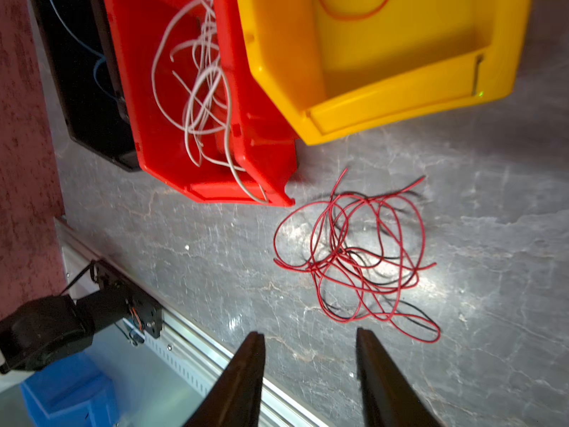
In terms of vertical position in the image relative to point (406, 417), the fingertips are further up.
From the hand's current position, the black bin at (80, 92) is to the left.
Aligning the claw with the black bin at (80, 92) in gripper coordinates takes 25cm to the left and 8cm up.
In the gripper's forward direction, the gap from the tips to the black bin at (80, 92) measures 22cm.
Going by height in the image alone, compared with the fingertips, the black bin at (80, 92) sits higher.
